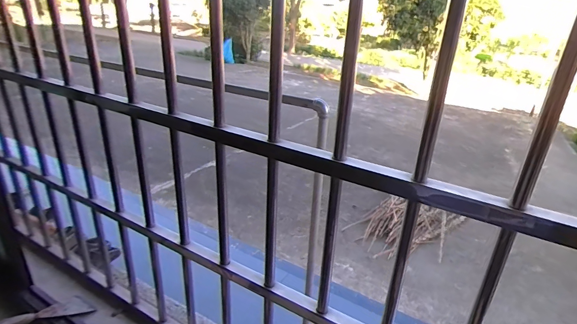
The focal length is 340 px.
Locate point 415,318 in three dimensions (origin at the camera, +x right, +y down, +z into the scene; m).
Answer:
(0.811, 0.995, 2.108)

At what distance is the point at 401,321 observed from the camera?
7.079 ft

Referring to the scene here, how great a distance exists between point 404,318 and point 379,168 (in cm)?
208.5

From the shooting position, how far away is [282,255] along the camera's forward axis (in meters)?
2.556

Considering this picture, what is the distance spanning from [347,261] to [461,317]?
86.8 cm

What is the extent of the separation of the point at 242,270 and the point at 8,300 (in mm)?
599

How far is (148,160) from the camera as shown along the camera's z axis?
2.479 feet

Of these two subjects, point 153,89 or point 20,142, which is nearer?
point 153,89

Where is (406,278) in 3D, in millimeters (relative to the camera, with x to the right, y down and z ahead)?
(848, 834, 2375)

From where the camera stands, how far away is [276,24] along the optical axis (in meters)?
0.452

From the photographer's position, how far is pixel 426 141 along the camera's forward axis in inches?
15.20

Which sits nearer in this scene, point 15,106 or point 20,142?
point 15,106

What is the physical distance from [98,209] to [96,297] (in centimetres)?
29.4

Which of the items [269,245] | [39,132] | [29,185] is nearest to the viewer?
[269,245]

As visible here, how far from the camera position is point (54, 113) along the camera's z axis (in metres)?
0.812

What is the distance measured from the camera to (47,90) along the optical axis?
0.773 m

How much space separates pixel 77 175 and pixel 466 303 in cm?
230.0

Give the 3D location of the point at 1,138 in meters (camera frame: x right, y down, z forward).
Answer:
(-0.890, -0.071, 1.135)

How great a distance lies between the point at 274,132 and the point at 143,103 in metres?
0.302

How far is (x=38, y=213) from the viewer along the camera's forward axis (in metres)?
1.671

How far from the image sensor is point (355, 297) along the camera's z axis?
7.057 feet

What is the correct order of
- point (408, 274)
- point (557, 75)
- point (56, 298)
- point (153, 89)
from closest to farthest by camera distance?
point (557, 75) → point (153, 89) → point (56, 298) → point (408, 274)

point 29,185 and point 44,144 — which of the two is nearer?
point 44,144
